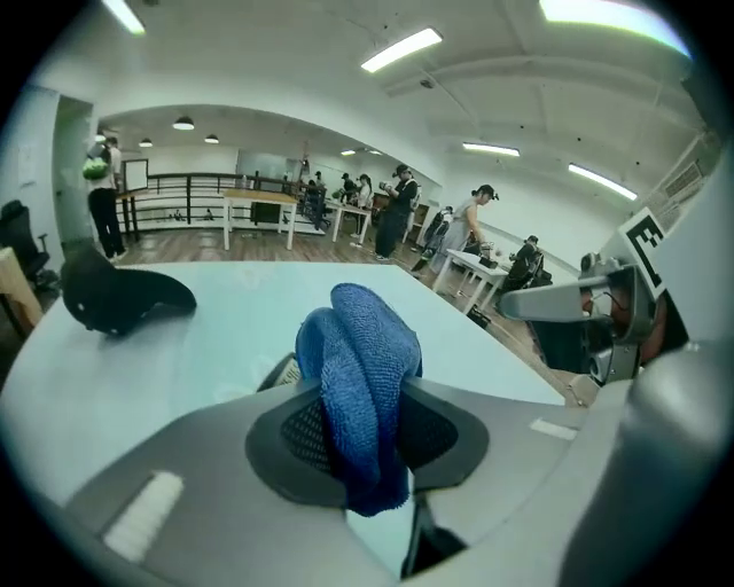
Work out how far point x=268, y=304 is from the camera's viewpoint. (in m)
I'd estimate 0.347 metres.

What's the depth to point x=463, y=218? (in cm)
Roughly 191.2 centimetres from the viewpoint.

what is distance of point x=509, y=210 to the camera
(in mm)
Somewhere near 3492 millimetres.

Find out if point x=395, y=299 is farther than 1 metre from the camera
no

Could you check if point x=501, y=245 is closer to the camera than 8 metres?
yes

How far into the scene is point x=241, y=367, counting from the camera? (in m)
Looks like 0.209 metres.

